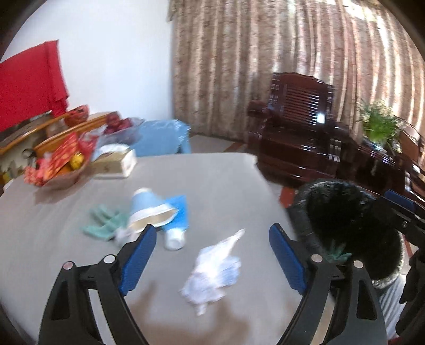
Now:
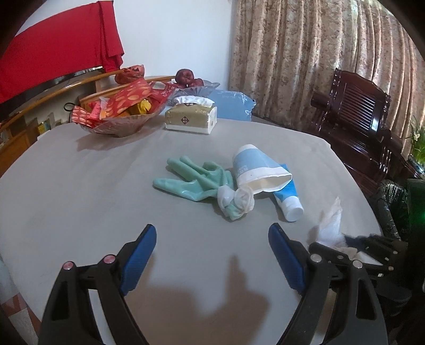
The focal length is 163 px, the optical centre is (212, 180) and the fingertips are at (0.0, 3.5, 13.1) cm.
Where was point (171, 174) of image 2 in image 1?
[93, 220]
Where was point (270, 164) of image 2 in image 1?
[154, 203]
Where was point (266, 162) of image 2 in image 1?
[150, 202]
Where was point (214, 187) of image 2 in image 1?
[115, 229]
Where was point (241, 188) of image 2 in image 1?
[129, 228]
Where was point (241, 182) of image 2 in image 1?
[129, 224]
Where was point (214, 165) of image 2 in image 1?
[118, 210]
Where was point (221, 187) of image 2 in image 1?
[117, 229]
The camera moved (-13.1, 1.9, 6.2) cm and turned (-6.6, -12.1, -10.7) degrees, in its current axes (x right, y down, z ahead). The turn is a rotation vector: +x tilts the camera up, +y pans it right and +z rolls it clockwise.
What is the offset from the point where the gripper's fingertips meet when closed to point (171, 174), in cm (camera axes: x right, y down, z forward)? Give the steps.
Match in image 1: (93, 220)
Lens distortion: too large to triangulate
Depth by eye ≈ 26.5 cm
Right of the camera ≈ -6.8 cm
Down from the camera ≈ -1.1 cm
Offset = (right, down, depth) - fingertips = (-6.8, -1.1, 26.5) - (0.0, 3.5, 13.1) = (-6.8, -4.6, 13.4) cm
Between the fingers? no
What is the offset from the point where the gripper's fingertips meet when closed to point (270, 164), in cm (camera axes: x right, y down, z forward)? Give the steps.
Match in image 1: (154, 203)
Lens distortion: too large to triangulate
Depth by eye ≈ 22.6 cm
Right of the camera ≈ 8.4 cm
Down from the camera ≈ -2.4 cm
Offset = (right, down, depth) - fingertips = (8.4, -2.4, 22.6) - (0.0, 3.5, 13.1) = (8.4, -5.9, 9.5) cm
Between the fingers? no
